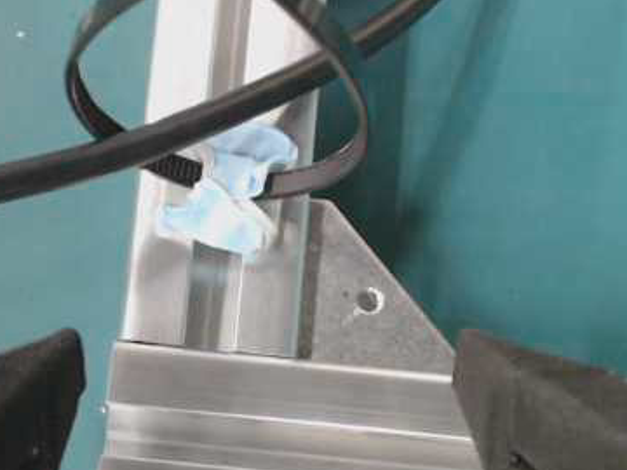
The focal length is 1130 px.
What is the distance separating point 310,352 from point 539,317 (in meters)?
0.055

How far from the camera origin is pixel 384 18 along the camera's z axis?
0.756 feet

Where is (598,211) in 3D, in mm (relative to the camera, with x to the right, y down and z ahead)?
(57, -4, 232)

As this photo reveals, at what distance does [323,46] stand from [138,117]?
3.56 inches

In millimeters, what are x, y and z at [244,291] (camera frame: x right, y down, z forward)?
(-12, 10, 192)

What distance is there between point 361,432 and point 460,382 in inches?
1.43

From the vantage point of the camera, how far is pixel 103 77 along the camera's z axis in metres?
0.228

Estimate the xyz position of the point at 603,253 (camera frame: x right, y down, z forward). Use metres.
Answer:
(0.057, 0.004, 0.230)

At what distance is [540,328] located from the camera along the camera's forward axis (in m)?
0.224

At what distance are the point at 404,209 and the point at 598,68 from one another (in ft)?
0.168

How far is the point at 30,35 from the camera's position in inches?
9.01

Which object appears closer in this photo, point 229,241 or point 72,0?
point 229,241

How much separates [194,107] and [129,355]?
0.042 metres

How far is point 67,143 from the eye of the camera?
0.224 meters

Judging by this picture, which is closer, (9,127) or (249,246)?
(249,246)

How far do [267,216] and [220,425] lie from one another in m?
0.036

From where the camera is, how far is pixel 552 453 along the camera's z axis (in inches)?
4.81

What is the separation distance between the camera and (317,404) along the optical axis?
0.616 ft

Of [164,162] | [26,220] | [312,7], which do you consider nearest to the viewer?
[312,7]

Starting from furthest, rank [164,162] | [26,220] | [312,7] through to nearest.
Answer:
[26,220], [164,162], [312,7]

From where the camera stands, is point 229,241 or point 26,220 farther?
point 26,220

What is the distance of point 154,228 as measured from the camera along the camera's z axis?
0.193 meters

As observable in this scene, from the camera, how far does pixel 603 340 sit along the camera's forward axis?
0.738ft
